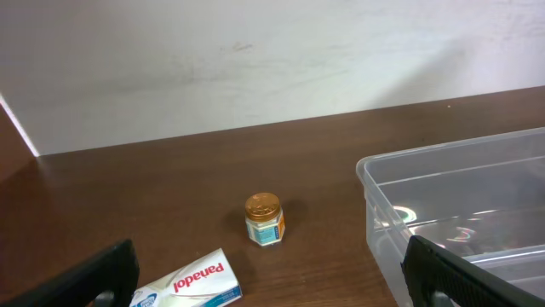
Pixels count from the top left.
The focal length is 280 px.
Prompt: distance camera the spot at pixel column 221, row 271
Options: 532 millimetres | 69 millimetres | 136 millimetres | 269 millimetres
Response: 269 millimetres

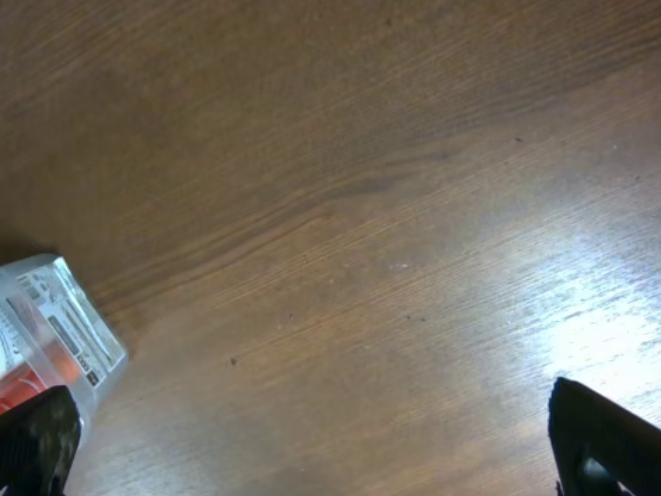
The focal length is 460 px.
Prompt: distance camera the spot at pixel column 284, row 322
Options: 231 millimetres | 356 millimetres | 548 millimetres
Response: 356 millimetres

